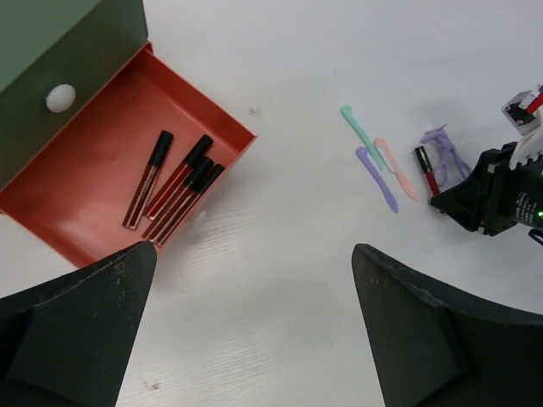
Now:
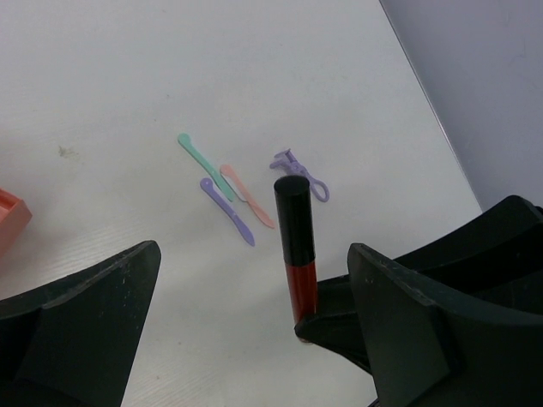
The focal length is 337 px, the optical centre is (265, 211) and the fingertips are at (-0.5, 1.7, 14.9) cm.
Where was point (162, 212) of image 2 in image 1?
[322, 172]
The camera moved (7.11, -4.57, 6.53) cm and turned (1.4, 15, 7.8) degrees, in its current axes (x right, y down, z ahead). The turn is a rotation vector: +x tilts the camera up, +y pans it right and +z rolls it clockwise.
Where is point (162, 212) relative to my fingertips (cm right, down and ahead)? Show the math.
In image 1: (322, 172)
Lens distortion: small
Corrected for the turn = (322, 172) rotated by (-1.4, -15, -7.8) degrees = (228, 179)
Disparity in x = 228 - 162 = 66 px
Pixels from centre = 228 - 265 = -37 px
Depth = (focal length * move right - pixels from centre * move ahead) / disparity = (337 * 7.11 - (-37) * 6.53) / 66 = (2396.07 - (-241.61)) / 66 = 2637.68 / 66 = 40.0 cm
Right of the camera = (x - centre x) * depth / focal length = (162 - 265) * 40.0 / 337 = -12.2 cm
Down from the camera = (y - centre y) * depth / focal length = (212 - 211) * 40.0 / 337 = 0.1 cm
From the fingertips = (right, down, depth) - fingertips = (-12.2, 0.1, 40.0) - (-0.5, 1.7, 14.9) = (-11.7, -1.6, 25.1) cm
Between the fingers? no
